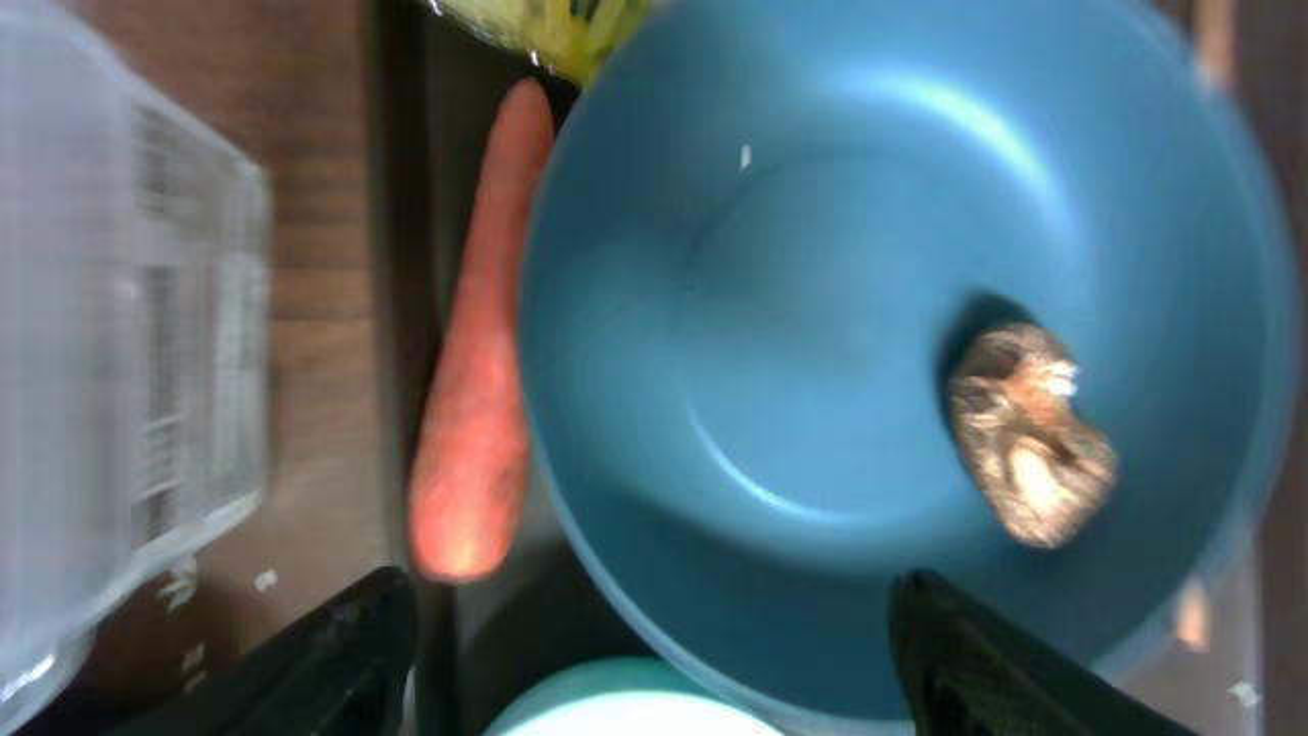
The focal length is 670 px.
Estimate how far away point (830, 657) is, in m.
0.176
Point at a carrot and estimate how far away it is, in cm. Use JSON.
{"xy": [475, 446], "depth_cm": 16.9}
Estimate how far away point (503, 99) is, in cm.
19.3
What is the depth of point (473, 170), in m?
0.193
